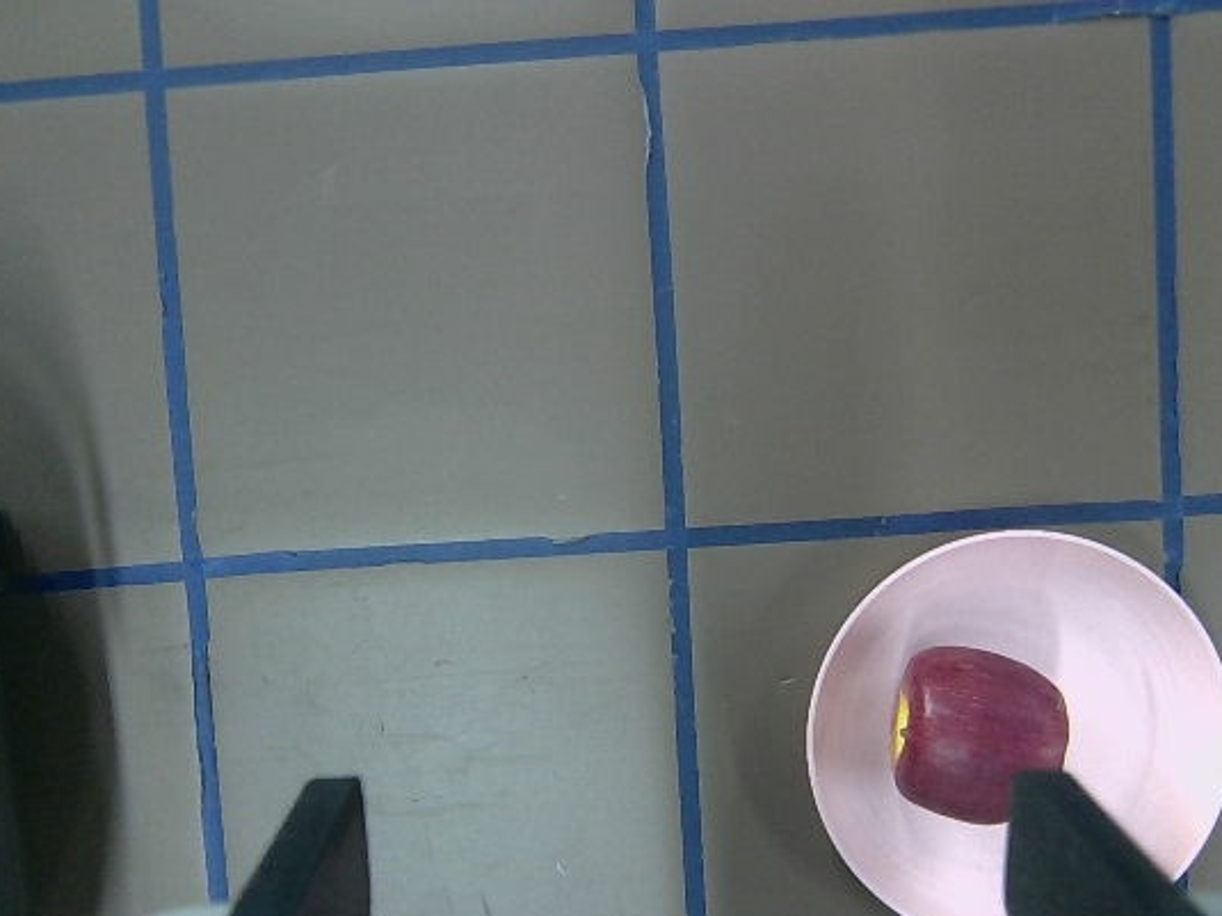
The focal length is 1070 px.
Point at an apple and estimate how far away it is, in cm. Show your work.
Position in the image: (978, 732)
Edge pixels: (963, 822), (997, 654)
Size in pixels = √((997 - 963)² + (822 - 654)²) = 171 px
Physical size ≈ 7.4 cm
Distance from the camera = focal length × physical size / size in pixels = 1070 × 7.4 / 171 = 46.3 cm
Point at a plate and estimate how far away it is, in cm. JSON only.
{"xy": [1138, 643], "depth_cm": 51.2}
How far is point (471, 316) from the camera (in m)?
0.520
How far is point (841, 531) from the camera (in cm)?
52.3
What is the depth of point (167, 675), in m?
0.534
